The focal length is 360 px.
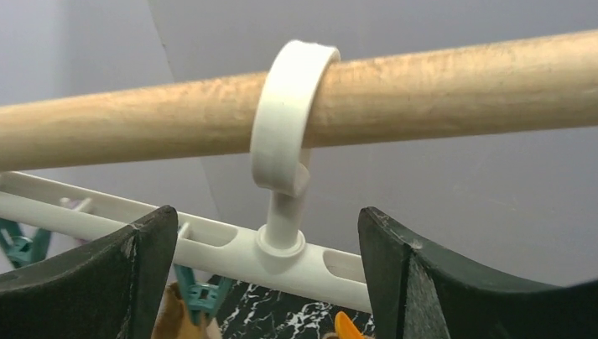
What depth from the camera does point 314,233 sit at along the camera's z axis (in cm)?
71.2

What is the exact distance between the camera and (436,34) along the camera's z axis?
429 millimetres

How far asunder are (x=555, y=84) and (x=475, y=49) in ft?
0.076

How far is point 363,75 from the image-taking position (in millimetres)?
111

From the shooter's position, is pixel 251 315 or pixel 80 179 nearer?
pixel 80 179

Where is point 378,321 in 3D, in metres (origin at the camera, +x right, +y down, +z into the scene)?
(0.026, 0.050, 0.120)

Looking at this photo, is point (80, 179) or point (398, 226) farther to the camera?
point (80, 179)

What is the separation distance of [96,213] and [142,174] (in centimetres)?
52.7

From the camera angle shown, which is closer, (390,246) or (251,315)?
(390,246)

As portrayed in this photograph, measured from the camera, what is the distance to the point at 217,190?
0.812 m

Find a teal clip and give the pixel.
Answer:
(199,289)

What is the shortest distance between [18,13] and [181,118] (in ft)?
1.728

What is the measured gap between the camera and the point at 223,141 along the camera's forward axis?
123mm

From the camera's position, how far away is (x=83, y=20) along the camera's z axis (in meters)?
0.542

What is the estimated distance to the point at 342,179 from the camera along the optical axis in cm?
61.0

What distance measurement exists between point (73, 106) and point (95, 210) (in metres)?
0.067

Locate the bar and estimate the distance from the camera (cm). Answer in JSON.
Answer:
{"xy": [206, 247], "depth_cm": 16.1}

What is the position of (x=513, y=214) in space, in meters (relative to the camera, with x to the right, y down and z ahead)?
(0.280, 0.059, 0.482)

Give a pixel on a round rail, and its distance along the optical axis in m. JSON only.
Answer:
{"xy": [474, 82], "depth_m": 0.104}

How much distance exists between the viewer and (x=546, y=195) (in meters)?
0.449
